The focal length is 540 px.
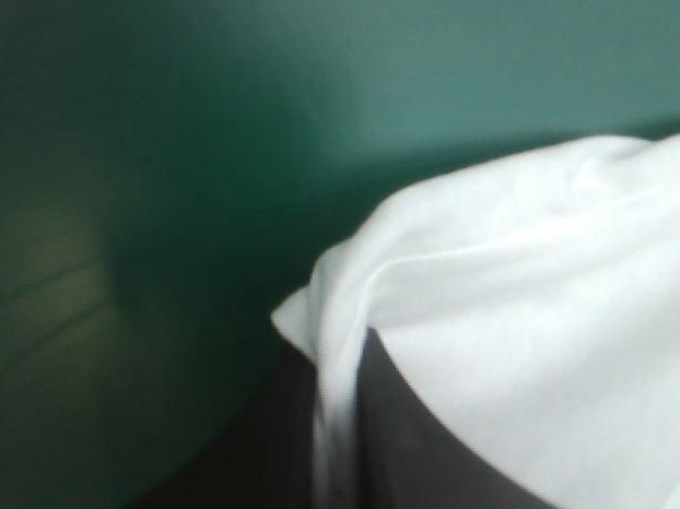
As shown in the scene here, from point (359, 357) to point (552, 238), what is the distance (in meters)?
0.065

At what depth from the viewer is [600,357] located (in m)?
0.145

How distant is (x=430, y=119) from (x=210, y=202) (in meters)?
0.059

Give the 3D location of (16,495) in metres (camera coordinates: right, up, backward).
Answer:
(-0.089, -0.067, -0.154)

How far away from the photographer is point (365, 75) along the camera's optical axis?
12.9cm

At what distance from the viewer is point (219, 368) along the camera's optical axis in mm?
147

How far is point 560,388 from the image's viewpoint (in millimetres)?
145

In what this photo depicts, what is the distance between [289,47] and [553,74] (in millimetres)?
65

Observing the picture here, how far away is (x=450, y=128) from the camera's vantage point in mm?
134

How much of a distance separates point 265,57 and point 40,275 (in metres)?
0.078

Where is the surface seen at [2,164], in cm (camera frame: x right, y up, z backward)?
(-8.0, 2.1, -12.7)

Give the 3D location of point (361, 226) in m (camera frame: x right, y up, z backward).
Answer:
(0.005, 0.007, -0.130)

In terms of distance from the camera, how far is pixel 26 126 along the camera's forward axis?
125 mm

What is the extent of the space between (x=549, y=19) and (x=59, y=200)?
12.6cm

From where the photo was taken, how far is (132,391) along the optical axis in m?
0.147

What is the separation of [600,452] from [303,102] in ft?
0.393

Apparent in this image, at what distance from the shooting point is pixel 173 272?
0.455 feet

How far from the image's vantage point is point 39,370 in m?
0.143
